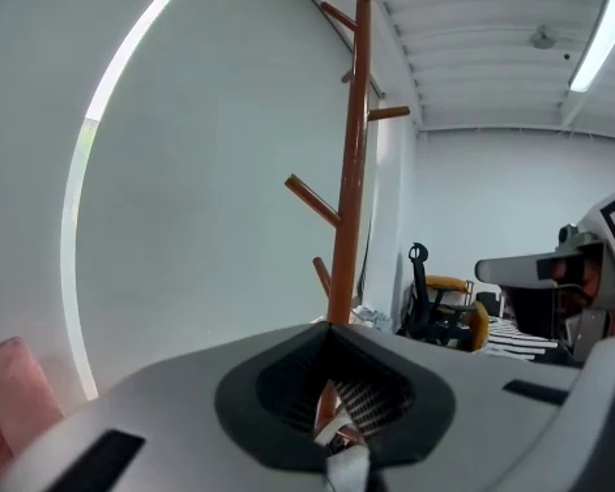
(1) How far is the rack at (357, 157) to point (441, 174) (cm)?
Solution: around 277.5 cm
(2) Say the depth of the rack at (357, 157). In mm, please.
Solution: around 247 mm
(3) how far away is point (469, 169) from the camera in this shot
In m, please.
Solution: around 1.990 m
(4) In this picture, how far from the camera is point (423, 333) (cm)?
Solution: around 159.2 cm
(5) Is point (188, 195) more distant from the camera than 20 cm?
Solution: yes
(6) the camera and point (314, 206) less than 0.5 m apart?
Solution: yes
